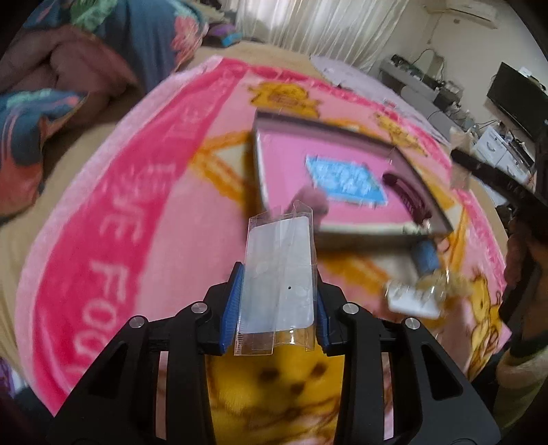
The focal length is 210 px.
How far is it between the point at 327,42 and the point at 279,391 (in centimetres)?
297.7

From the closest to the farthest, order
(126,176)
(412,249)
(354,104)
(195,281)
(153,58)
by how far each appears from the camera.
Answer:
(195,281), (126,176), (412,249), (153,58), (354,104)

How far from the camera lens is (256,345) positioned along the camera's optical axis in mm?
82

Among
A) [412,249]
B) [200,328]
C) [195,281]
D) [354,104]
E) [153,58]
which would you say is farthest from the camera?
[354,104]

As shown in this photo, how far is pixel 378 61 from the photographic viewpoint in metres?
2.027

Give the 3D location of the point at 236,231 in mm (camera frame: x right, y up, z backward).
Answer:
(-35, -13, -203)

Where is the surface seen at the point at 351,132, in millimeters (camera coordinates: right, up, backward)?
(146, 159, -353)

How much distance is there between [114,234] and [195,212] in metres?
0.089

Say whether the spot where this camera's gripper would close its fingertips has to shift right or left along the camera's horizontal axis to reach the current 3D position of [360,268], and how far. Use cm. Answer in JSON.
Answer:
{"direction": "right", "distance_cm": 9.2}

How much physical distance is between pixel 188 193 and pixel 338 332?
8.09 inches

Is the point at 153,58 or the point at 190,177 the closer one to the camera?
the point at 190,177

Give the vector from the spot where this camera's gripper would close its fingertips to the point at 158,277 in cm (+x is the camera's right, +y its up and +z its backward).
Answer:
(-9.7, -1.5, -2.4)

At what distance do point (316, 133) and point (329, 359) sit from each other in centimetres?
33.5

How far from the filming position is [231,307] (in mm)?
81

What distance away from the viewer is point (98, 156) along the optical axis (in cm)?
21.3

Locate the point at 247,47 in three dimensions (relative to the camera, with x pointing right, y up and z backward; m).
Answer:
(-0.156, 1.050, -0.974)

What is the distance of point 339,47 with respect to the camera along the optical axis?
6.327ft

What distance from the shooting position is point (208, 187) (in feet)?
0.760

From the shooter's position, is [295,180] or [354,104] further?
[354,104]

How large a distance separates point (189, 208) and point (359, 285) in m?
0.189

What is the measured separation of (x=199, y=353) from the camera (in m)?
0.055

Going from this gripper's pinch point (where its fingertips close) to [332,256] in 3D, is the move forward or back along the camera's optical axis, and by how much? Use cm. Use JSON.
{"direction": "forward", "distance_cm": 7.6}

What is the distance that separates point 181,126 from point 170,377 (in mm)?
342

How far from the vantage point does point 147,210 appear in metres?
0.193

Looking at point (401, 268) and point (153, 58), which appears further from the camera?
point (153, 58)

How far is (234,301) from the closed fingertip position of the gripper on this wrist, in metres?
0.047

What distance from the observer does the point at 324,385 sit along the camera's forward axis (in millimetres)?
124
